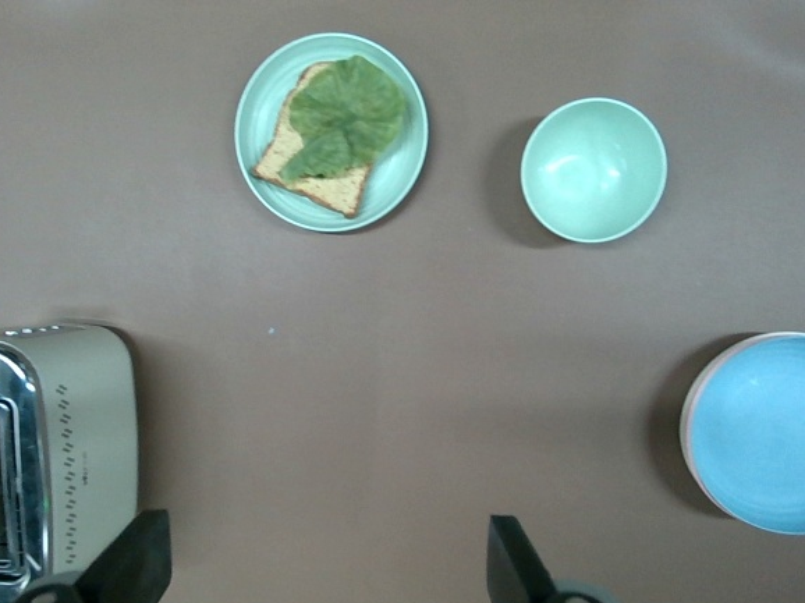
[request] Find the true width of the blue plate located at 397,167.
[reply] About 199 mm across.
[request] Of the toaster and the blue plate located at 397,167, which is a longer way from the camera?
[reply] the blue plate
